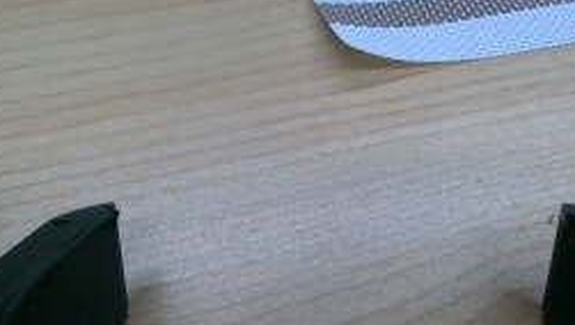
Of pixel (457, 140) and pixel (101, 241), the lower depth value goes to pixel (101, 241).
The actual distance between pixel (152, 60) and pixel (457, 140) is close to 8 centimetres.
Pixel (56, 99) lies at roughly 13 centimetres from the camera.
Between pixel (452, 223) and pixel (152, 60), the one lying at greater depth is pixel (152, 60).
